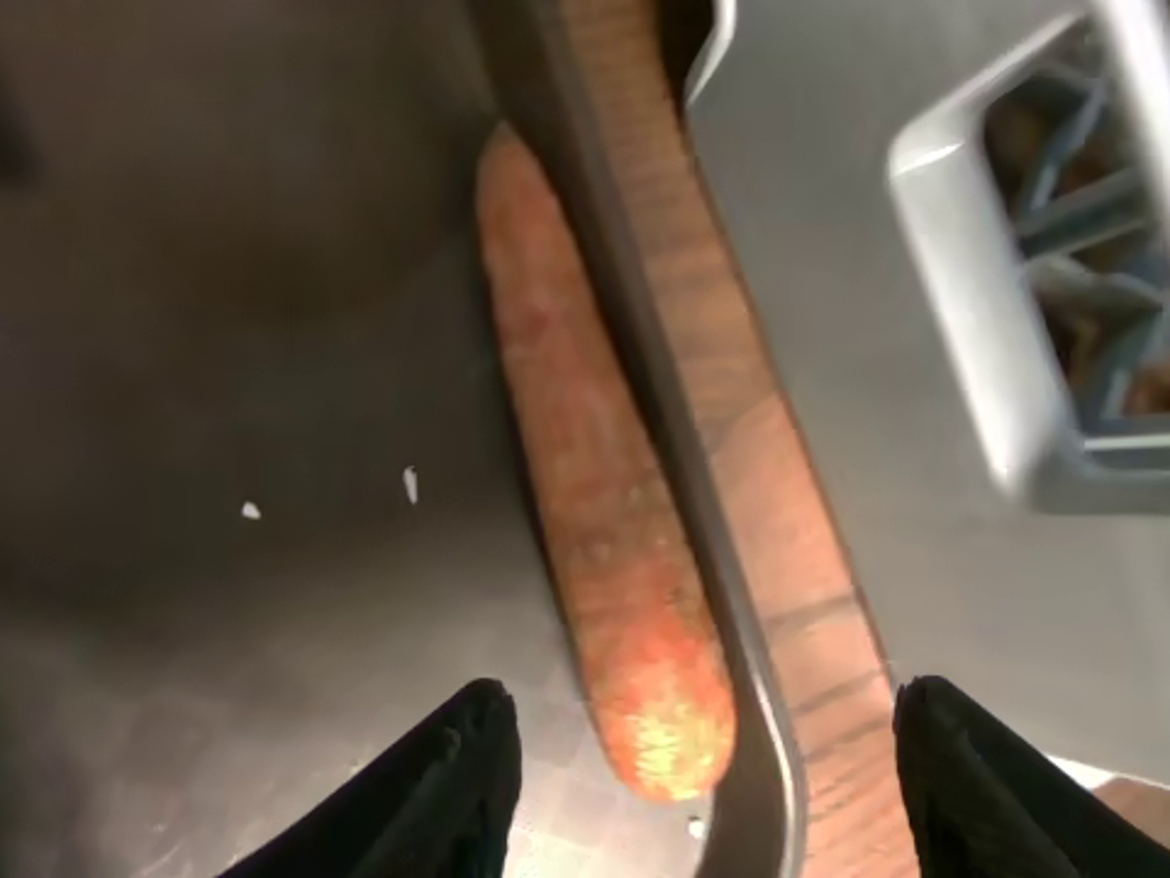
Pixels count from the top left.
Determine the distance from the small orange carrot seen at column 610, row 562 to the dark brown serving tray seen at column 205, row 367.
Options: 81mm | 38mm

81mm

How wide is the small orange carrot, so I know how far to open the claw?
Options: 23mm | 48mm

23mm

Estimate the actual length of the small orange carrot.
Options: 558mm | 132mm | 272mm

132mm

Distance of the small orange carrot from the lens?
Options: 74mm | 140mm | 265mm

140mm

